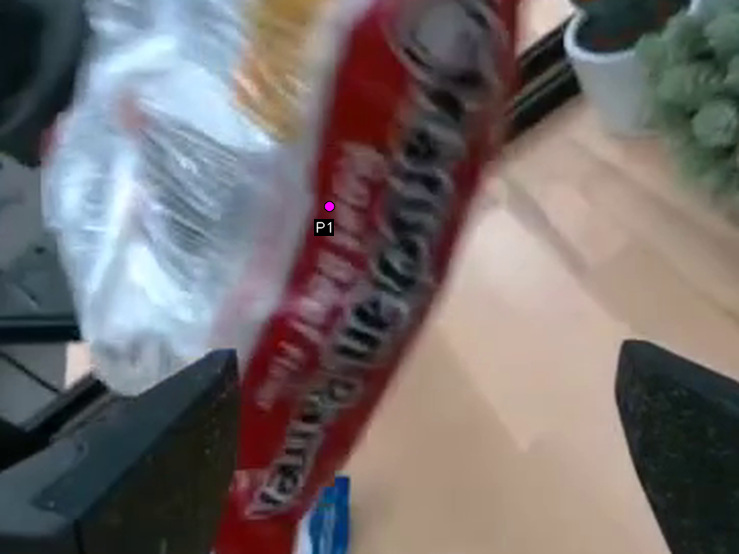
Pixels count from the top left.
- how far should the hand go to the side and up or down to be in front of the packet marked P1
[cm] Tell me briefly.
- That's 1.8 centimetres to the left and 1.8 centimetres up.
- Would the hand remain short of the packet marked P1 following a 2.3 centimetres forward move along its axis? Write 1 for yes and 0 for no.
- 1
